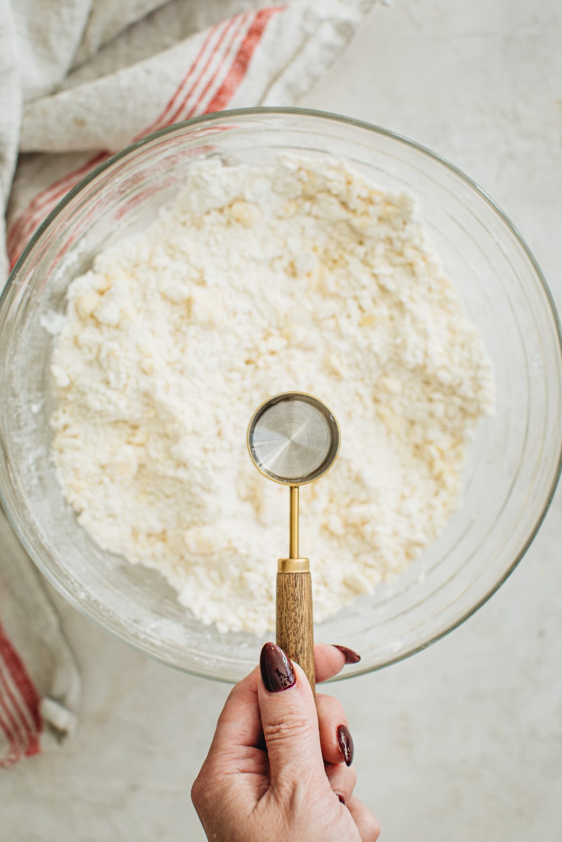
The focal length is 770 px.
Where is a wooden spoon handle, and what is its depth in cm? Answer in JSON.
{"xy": [296, 620], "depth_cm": 32.5}
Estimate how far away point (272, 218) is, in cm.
41.9
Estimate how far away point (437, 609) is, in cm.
43.6
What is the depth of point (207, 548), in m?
0.406
